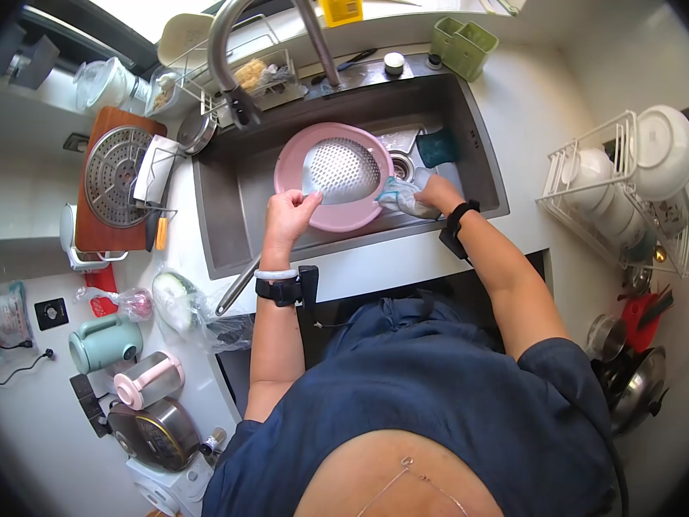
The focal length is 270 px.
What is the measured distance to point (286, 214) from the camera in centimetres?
37.0

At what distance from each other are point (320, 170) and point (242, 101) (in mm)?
177

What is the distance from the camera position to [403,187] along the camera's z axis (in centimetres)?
63.0

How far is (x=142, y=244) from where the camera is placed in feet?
1.76

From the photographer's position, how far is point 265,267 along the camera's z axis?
365 millimetres

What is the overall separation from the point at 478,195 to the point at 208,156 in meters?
0.73

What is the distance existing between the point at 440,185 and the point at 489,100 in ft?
1.07

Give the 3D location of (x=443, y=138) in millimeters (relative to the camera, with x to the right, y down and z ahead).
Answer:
(296, -356, 691)

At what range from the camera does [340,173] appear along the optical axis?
1.424ft

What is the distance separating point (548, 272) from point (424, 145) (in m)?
0.51

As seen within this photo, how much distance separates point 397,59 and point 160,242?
0.74 metres

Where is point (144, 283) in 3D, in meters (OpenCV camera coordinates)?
(-0.638, 0.085, 0.666)

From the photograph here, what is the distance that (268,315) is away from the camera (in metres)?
0.36

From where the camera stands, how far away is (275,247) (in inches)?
14.28

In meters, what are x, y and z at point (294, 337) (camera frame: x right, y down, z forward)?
(-0.075, 0.118, 0.380)

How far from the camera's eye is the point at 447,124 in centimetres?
65.8

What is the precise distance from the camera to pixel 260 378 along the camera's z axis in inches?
13.69
